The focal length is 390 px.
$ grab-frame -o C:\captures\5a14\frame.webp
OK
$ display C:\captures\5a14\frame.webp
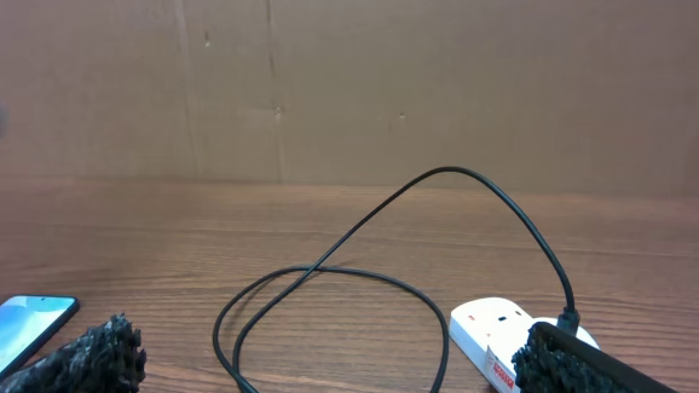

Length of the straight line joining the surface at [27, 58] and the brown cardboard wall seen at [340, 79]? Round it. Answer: roughly 0.51m
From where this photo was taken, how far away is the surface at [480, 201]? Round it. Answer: roughly 0.59m
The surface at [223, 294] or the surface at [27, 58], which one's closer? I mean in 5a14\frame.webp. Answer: the surface at [223, 294]
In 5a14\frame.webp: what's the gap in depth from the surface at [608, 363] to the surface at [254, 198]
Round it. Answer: roughly 0.53m
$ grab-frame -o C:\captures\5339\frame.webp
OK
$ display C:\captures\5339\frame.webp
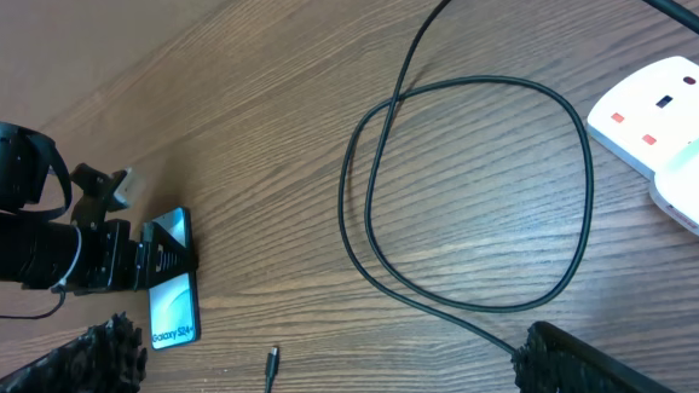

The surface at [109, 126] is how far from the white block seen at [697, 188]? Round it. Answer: roughly 0.68m
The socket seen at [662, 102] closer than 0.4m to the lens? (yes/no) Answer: yes
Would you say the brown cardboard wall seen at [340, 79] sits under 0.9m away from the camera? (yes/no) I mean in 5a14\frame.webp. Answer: yes
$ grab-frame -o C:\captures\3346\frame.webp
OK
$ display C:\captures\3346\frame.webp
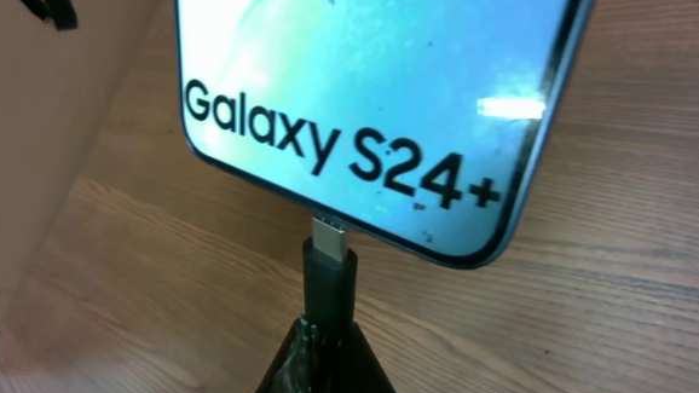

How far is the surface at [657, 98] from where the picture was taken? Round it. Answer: roughly 0.34m
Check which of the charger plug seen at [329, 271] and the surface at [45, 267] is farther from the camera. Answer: the surface at [45, 267]
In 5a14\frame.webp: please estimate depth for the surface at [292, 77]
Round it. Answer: roughly 0.59m
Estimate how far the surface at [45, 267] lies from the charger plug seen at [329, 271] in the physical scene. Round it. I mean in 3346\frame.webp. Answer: roughly 0.79m
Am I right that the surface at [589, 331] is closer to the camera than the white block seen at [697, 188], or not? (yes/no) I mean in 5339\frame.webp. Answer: no
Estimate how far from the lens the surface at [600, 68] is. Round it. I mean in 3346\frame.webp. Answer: roughly 0.36m
